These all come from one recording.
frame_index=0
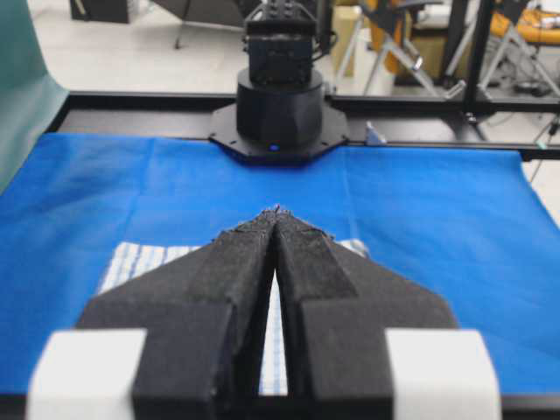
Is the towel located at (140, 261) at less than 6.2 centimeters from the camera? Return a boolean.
false
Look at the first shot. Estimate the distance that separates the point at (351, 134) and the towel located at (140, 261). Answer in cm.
approximately 68.3 centimeters
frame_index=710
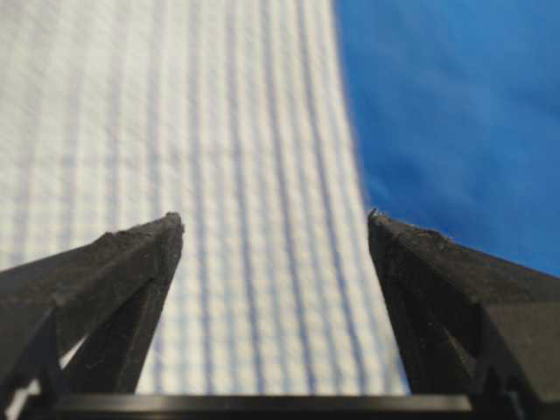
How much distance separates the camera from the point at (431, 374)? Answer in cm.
approximately 12.4 centimeters
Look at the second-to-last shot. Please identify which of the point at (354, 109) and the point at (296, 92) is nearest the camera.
the point at (296, 92)
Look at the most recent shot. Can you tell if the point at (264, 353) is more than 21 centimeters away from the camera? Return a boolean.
true
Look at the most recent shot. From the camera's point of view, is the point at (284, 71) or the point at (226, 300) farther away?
the point at (284, 71)
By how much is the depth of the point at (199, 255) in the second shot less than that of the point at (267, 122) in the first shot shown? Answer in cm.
38.3 centimeters
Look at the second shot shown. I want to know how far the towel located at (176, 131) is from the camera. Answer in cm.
approximately 38.8 centimeters
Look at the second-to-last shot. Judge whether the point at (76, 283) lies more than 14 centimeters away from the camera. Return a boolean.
false
